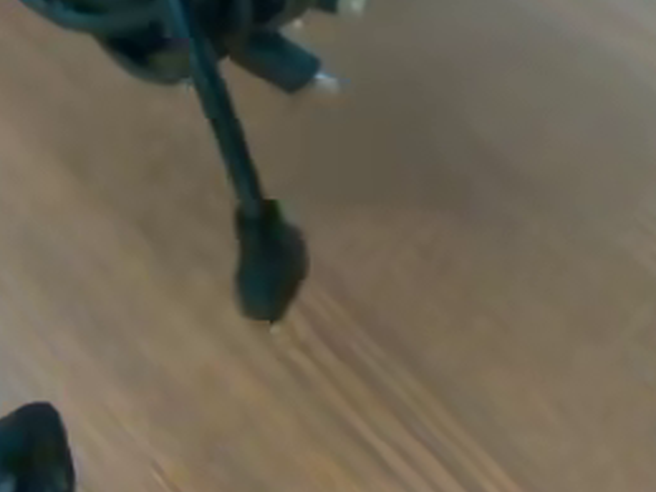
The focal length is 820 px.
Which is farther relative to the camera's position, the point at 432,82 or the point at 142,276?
the point at 432,82

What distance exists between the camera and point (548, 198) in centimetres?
43.9

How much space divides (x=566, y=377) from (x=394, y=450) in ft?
0.292

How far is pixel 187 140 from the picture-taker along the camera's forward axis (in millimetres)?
465

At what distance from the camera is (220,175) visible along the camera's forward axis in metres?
0.453

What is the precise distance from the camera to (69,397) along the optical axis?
39.7cm

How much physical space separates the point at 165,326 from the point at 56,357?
4.9cm

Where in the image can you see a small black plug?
(266, 261)

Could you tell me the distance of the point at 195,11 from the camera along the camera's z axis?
0.175 meters

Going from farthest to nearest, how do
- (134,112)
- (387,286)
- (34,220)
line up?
(134,112), (34,220), (387,286)

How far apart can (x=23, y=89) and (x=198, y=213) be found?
133 mm

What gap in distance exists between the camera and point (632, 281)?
0.413 m

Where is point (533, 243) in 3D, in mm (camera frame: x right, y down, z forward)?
(109, -1, 426)

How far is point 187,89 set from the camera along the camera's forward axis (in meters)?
0.482

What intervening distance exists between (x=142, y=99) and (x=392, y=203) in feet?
0.510

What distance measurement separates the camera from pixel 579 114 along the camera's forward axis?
467 millimetres

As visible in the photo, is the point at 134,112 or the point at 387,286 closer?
the point at 387,286

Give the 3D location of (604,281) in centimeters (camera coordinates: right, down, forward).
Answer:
(14.4, 1.9, 41.3)
